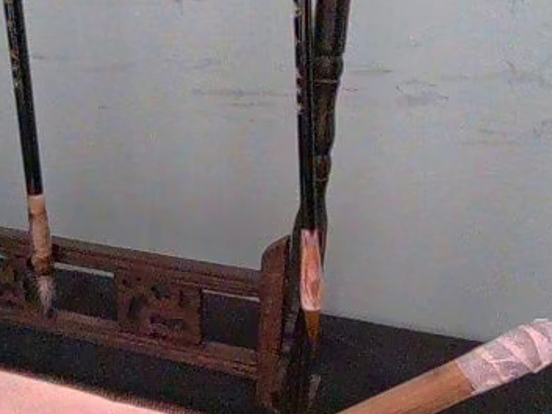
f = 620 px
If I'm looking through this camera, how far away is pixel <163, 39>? 0.443 m
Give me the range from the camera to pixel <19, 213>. 0.532 m
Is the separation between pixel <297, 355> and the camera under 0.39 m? Yes
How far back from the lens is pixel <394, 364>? 0.407 m
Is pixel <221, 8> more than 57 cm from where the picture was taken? No
